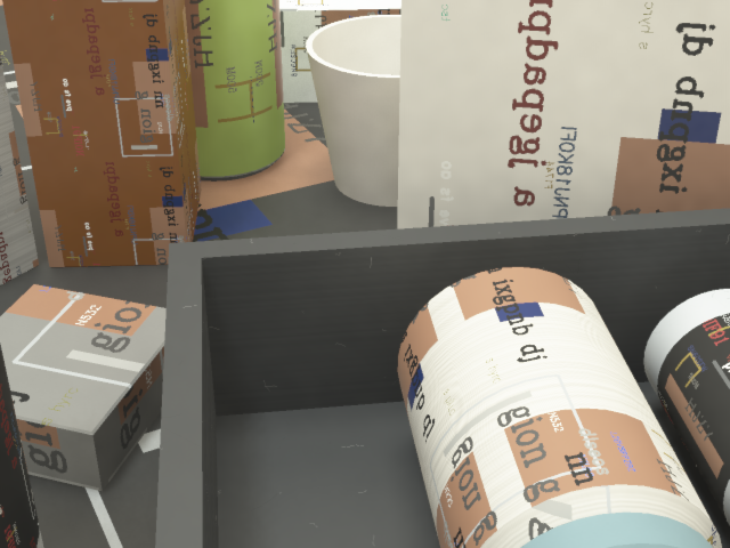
distance to the point at (631, 91) minus distance to the point at (726, 491) = 7.7 cm
the point at (568, 520) compared to the point at (391, 263), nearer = The point at (568, 520)
lens-to-box at (82, 380) distance = 41.1 cm
